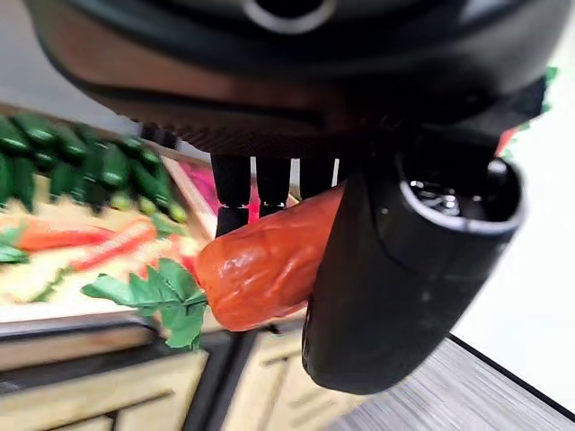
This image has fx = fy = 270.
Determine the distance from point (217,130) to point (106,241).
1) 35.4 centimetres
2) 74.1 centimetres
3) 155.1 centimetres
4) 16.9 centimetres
1)
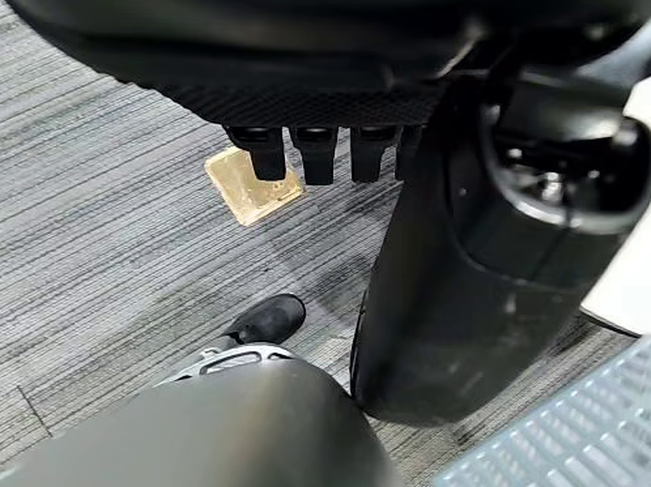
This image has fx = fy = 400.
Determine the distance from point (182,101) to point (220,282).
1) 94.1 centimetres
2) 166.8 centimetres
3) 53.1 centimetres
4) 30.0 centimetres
3)
